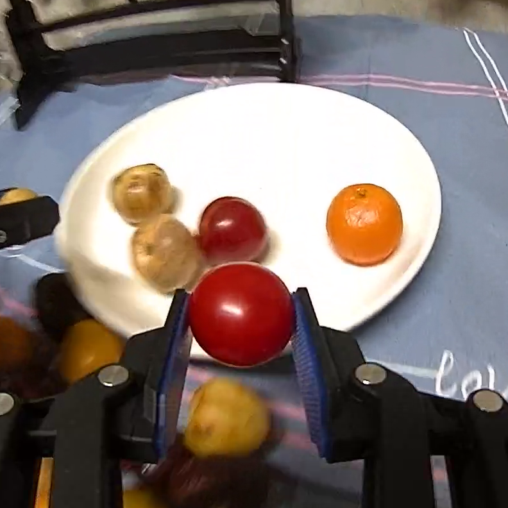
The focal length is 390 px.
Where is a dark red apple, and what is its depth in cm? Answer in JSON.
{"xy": [233, 229], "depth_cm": 21.7}
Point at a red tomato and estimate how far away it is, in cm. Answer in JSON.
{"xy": [240, 307], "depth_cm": 10.2}
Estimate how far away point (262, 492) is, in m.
0.129
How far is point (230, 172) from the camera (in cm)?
30.4
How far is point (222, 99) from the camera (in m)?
0.346
